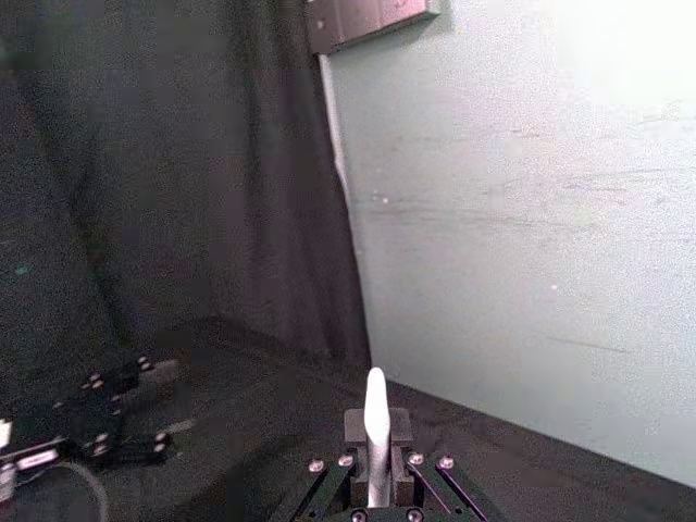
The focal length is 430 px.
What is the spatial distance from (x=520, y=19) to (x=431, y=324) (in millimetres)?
547

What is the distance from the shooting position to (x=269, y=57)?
0.806m

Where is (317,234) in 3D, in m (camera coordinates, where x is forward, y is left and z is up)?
(0.909, 0.065, 0.058)

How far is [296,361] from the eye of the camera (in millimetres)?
633

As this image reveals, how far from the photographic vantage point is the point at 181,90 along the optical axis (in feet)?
2.480

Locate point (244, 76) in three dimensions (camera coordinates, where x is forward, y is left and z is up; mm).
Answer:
(800, 194, 348)

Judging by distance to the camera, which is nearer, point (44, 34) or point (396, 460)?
point (396, 460)

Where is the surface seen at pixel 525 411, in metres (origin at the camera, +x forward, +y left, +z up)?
(0.779, -0.326, -0.275)

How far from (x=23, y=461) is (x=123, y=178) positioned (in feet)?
1.746

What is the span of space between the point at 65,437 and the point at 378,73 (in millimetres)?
711

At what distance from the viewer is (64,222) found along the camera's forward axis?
690mm

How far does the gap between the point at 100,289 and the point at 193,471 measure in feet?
1.440

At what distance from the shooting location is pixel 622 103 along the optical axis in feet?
1.796

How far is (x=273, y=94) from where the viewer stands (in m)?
0.825

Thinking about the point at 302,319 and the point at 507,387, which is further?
the point at 302,319

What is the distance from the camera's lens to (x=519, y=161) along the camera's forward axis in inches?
25.88

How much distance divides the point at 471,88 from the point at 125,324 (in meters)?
0.731

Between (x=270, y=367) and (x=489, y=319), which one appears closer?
(x=270, y=367)

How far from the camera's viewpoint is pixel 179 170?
78.7 centimetres

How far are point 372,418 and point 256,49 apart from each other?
2.673 ft

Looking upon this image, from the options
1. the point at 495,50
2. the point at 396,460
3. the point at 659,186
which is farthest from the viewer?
the point at 495,50

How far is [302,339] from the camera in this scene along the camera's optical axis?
0.968 m

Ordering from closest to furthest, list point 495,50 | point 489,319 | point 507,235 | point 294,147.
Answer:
point 495,50, point 507,235, point 489,319, point 294,147
